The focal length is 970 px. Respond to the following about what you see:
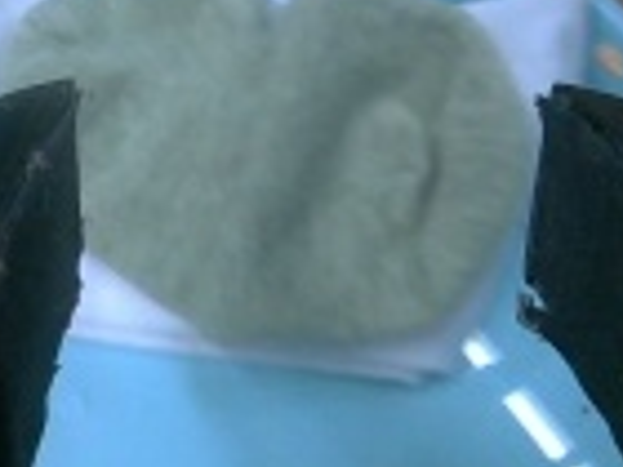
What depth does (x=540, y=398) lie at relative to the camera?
222 mm

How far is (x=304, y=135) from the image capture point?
20.5 centimetres

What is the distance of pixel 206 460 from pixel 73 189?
4.87 inches

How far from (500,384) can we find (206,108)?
89 mm

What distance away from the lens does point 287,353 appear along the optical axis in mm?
216

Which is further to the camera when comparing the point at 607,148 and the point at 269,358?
the point at 269,358

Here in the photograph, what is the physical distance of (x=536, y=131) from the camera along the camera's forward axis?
0.204 metres

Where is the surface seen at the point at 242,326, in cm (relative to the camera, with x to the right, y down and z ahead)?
(-1.5, 1.9, 20.7)

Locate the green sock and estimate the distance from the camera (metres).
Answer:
[273, 126], 0.204 metres

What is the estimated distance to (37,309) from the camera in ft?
0.277

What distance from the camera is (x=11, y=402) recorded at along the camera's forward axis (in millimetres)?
76

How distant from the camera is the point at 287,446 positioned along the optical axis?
215 millimetres

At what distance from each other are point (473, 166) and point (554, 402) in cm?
5.6

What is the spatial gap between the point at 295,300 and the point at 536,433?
59 mm

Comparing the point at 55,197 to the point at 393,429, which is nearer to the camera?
the point at 55,197

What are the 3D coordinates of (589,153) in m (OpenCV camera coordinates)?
(0.026, -0.008, 0.093)

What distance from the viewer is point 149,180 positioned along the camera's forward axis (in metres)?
0.220

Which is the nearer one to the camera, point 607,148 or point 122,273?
point 607,148
